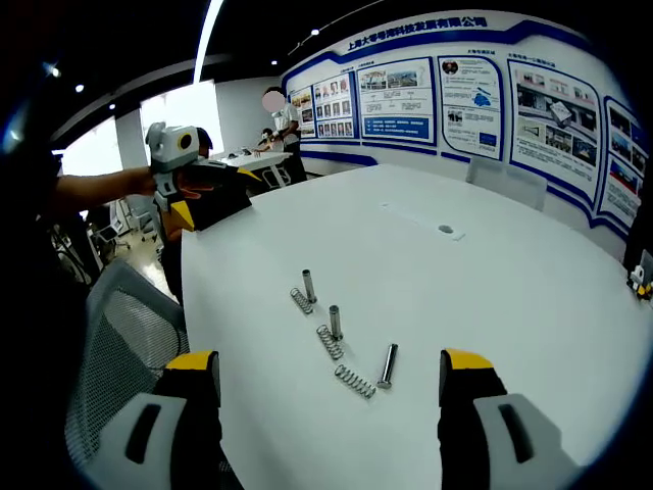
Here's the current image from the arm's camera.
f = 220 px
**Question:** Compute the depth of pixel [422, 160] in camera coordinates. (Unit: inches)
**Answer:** 85.3

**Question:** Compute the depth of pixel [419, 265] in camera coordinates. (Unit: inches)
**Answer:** 15.1

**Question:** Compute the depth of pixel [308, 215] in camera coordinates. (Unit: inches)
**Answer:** 24.4

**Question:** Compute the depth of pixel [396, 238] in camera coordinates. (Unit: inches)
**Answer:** 18.7

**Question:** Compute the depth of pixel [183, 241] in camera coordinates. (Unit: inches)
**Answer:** 22.8

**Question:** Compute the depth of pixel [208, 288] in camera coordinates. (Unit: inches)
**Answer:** 14.9

